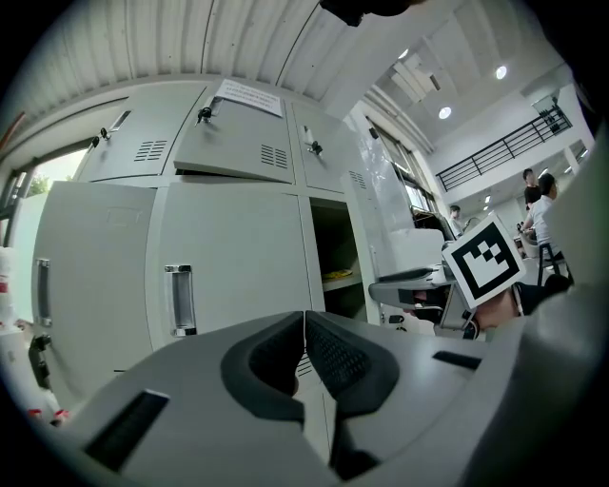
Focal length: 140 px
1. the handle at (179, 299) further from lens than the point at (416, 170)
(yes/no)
No.
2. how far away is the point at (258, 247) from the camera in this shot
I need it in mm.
The point at (258, 247) sits about 253 millimetres away.
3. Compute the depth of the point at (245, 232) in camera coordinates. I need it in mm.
Around 249 millimetres.
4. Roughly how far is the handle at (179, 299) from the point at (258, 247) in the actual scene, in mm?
About 155 millimetres, straight-line.
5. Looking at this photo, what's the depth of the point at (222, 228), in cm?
The depth is 23.1 centimetres.
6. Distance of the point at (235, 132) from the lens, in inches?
Roughly 10.8 inches.
